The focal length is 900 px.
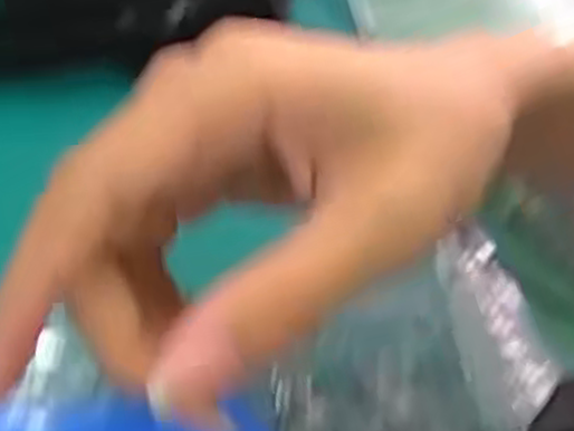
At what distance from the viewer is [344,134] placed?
0.203m

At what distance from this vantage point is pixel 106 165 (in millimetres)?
178

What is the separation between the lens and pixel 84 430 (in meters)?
0.250

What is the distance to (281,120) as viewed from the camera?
0.648ft

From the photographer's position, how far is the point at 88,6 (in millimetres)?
399

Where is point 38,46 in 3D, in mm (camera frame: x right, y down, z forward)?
(-113, -77, 394)

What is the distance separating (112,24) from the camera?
15.46 inches

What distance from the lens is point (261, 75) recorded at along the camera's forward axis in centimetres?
19.6

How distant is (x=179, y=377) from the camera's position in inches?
7.11

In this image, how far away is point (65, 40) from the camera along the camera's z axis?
39.2cm
